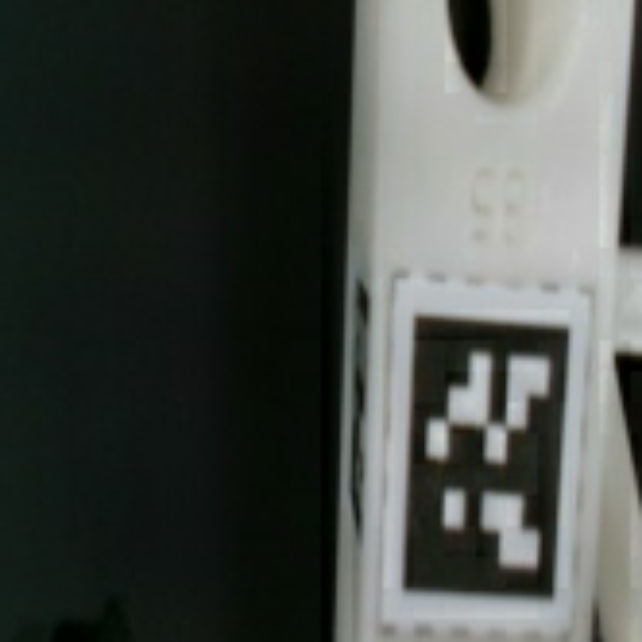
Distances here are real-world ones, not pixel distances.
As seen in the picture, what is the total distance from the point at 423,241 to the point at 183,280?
45mm

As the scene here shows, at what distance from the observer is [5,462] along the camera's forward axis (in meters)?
0.105

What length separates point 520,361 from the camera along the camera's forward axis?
78mm

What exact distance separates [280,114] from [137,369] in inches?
1.34

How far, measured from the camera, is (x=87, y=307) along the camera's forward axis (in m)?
0.104

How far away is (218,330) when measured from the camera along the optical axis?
105mm

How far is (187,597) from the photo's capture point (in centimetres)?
10.8

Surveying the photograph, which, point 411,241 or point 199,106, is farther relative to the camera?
point 199,106

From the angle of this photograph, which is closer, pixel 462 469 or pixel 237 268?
pixel 462 469

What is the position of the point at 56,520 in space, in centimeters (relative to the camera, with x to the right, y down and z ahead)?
(-4.4, 1.9, 10.6)

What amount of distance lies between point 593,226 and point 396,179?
0.085 ft

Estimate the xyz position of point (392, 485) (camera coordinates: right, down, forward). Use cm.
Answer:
(0.9, 1.2, 7.9)

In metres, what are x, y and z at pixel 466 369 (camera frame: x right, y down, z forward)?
(0.019, 0.004, 0.078)

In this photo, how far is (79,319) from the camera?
0.340 ft

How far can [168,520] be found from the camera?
0.351 feet

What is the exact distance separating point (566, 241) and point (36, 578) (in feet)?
0.296

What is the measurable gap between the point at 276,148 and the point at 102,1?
3.0 centimetres

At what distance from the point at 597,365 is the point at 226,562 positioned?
64 mm

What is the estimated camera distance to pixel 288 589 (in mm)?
109

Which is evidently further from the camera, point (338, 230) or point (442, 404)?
point (338, 230)

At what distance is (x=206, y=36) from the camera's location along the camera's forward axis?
0.101 m
